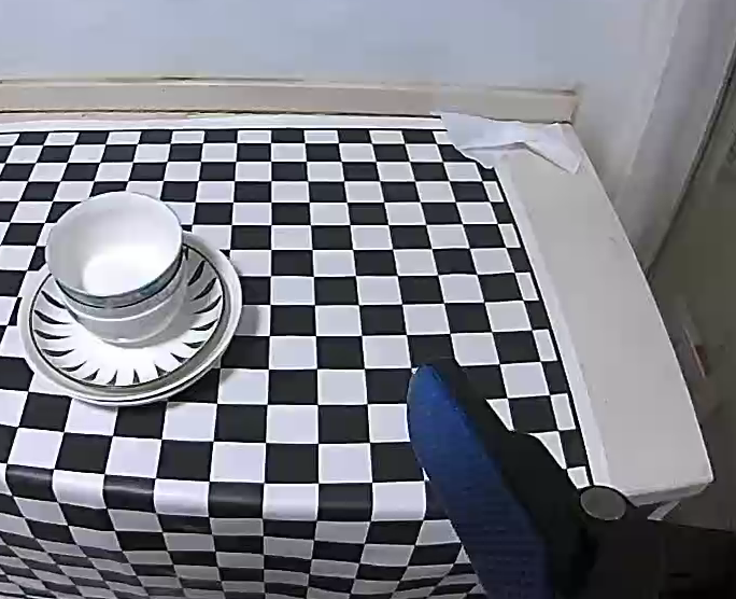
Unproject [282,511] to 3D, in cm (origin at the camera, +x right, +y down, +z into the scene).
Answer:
(-5.8, 16.4, 49.4)

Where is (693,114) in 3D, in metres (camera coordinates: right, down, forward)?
(0.401, -0.190, 0.704)

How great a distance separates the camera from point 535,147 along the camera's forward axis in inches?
32.50

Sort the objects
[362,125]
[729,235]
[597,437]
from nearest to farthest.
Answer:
1. [597,437]
2. [729,235]
3. [362,125]

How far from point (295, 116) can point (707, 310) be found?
0.579m

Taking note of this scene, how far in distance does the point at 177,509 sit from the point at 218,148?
455mm

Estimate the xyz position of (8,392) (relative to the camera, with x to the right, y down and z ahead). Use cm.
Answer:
(-30.4, 9.1, 51.4)

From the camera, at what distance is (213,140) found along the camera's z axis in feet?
2.560

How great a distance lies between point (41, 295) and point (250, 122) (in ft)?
1.254

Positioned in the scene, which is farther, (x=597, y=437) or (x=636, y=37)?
(x=636, y=37)

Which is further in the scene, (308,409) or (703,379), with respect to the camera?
(703,379)

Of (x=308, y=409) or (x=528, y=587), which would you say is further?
(x=308, y=409)

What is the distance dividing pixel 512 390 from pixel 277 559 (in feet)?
0.822

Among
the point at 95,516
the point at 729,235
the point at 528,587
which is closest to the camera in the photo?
the point at 528,587

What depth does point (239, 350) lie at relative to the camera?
58.3 cm

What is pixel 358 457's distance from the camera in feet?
1.729

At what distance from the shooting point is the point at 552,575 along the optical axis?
0.080 meters

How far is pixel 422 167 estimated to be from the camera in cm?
78.5

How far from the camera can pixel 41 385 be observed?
1.726ft

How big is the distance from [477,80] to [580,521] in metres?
0.824

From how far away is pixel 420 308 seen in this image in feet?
2.096

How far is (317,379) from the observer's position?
0.571 metres

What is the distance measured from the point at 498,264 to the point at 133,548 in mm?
447
